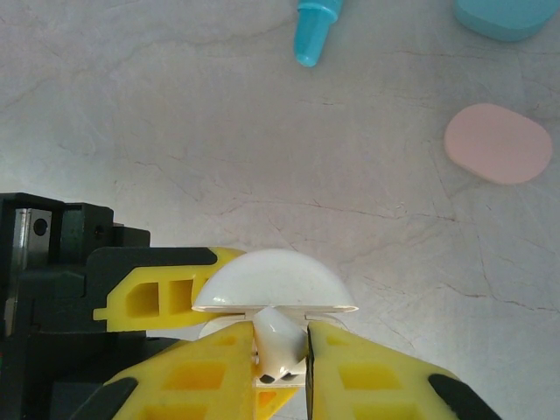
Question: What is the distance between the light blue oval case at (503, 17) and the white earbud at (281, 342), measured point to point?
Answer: My estimate is 235 millimetres.

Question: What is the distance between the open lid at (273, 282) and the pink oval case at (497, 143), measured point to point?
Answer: My estimate is 187 millimetres.

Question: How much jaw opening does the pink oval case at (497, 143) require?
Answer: The pink oval case at (497, 143): about 42 millimetres.

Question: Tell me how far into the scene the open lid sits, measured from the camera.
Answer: Roughly 94 millimetres.

